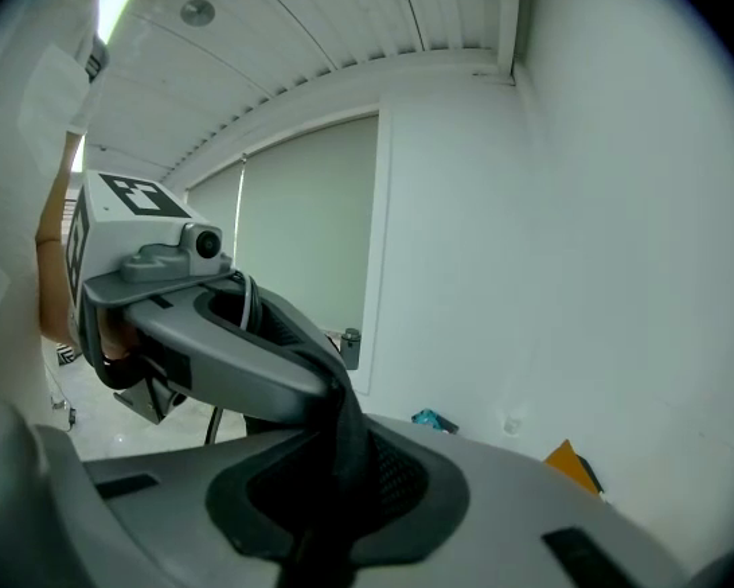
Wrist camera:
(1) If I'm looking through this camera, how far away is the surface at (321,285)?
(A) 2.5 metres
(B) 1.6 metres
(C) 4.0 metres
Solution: (B) 1.6 metres
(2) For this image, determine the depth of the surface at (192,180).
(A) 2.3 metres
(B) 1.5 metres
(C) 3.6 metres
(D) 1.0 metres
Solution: (A) 2.3 metres
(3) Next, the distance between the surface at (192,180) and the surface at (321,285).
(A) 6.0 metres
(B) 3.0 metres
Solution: (B) 3.0 metres
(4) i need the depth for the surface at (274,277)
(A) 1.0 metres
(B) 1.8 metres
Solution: (B) 1.8 metres
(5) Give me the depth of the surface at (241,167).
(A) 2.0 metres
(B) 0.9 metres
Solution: (A) 2.0 metres
